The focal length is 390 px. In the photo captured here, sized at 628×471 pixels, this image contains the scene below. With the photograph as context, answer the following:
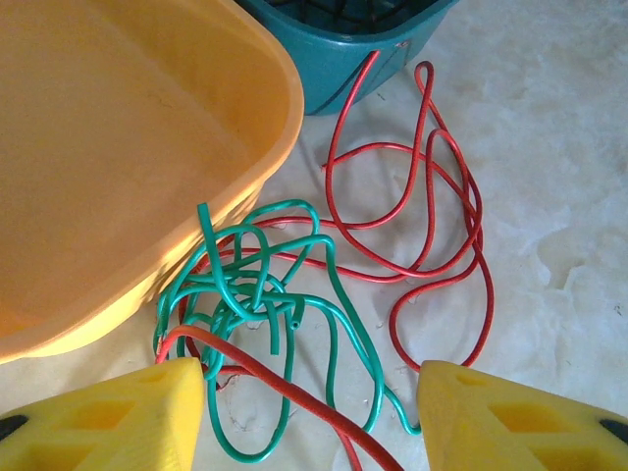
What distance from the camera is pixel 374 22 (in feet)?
0.872

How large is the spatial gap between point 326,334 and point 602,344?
0.154 meters

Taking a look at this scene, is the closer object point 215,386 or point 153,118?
point 215,386

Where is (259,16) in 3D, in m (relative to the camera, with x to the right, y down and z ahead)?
(-0.020, -0.093, 0.161)

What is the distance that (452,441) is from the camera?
0.242 feet

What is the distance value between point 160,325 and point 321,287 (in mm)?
76

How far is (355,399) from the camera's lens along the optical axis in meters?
0.169

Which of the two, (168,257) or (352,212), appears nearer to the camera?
(168,257)

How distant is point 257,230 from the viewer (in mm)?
142

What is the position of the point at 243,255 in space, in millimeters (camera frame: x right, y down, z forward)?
(-30, 8, 183)

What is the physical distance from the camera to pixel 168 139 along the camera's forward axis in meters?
0.197

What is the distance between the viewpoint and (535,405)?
7.1cm

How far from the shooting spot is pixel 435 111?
24.5 centimetres

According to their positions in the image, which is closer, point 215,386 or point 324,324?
point 215,386

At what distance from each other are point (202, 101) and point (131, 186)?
6.0 centimetres

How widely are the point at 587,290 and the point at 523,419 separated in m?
0.188

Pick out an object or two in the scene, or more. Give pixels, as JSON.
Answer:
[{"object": "green cable", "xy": [257, 294]}, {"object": "red cable", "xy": [424, 201]}]

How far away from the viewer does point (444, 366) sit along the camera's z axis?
8.6 centimetres
